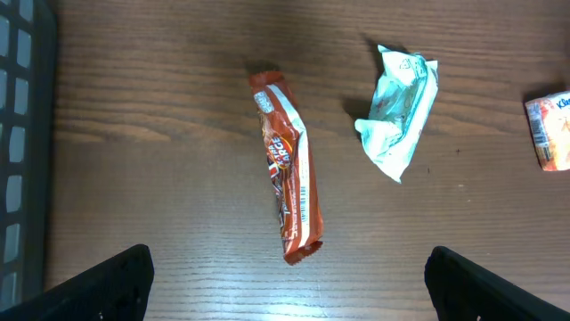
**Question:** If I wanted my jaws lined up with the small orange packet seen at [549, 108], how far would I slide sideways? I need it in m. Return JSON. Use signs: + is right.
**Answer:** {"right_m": 0.267}

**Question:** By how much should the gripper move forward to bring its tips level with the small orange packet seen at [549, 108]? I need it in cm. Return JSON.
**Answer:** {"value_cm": 21.5}

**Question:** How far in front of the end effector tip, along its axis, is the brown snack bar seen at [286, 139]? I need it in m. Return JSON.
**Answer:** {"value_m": 0.167}

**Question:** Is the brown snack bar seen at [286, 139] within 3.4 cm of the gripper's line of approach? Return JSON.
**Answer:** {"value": true}

